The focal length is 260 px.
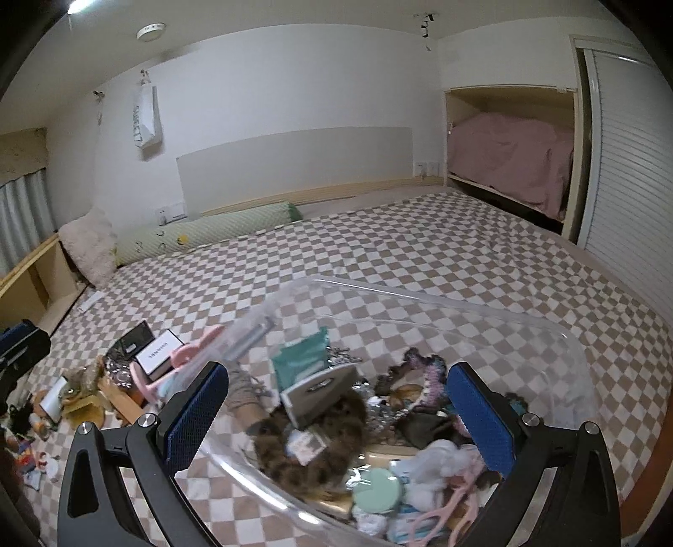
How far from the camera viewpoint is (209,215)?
109.1cm

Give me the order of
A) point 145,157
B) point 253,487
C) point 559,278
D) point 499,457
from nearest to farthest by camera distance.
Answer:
point 499,457
point 253,487
point 559,278
point 145,157

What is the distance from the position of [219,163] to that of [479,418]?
4.114ft

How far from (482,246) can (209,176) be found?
3.819 feet

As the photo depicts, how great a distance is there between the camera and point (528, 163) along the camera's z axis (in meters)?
0.763

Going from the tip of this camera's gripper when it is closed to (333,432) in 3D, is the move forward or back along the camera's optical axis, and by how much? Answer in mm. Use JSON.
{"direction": "forward", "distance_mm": 116}

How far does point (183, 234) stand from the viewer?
3.265 ft

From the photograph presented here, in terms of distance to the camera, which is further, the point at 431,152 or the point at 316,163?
the point at 431,152

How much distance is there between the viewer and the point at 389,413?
283 mm

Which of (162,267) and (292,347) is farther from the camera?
(162,267)

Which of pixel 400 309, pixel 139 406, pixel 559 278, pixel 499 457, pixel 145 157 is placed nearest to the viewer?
pixel 499 457

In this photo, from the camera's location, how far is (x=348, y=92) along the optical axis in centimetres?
97.0

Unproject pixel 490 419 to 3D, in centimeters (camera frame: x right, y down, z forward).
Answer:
(5.2, 4.5, 7.0)

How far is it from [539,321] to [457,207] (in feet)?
3.223

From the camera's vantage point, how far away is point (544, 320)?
227 millimetres

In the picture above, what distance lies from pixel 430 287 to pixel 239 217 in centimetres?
84.7

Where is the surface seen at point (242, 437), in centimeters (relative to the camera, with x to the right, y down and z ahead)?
(-15.2, 23.4, 34.2)

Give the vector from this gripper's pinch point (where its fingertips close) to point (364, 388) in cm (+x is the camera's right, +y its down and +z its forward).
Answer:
(3.5, 10.7, 22.9)

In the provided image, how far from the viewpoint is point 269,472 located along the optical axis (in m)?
0.216

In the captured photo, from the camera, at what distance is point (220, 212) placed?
1.105 metres

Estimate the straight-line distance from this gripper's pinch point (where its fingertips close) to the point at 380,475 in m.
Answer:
0.166

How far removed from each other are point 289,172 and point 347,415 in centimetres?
112.6

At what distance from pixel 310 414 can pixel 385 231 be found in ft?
2.595

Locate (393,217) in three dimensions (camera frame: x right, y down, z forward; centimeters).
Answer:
(22.5, -29.8, 103.3)

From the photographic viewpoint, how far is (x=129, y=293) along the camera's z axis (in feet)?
2.437

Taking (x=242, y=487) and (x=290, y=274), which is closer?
(x=242, y=487)

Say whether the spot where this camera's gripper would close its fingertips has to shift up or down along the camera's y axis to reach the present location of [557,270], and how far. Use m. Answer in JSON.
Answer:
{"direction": "up", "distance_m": 0.098}
